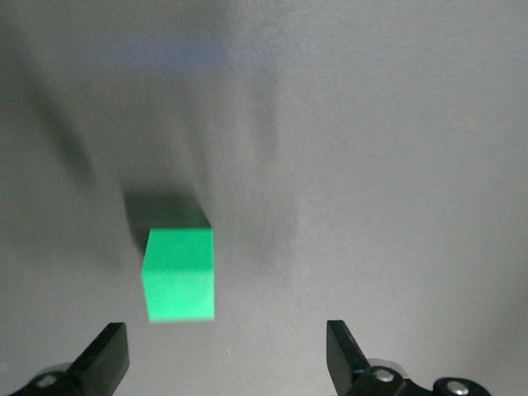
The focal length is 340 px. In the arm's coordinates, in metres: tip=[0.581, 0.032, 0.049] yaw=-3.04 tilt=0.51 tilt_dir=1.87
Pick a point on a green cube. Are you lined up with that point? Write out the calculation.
Green cube: pixel (177, 270)
Where the gripper would land: (222, 264)
Offset right in the picture ≈ -0.021 m
Offset up in the picture ≈ 0.029 m
Picture right, in the arm's axes = (cos(yaw), sin(yaw)) = (cos(-3.04), sin(-3.04)) = (-0.995, -0.101)
Picture up, in the arm's axes = (-sin(yaw), cos(yaw)) = (0.101, -0.995)
Move = offset right · picture right + offset up · picture up = -0.021 · (-0.995, -0.101) + 0.029 · (0.101, -0.995) = (0.024, -0.027) m
Target = tip + move = (0.581, 0.032) + (0.024, -0.027) = (0.605, 0.005) m
Length of the move = √(0.024² + (-0.027)²) = 0.036 m
Lined up (within 0.02 m)? 0.036 ≥ 0.02, so no
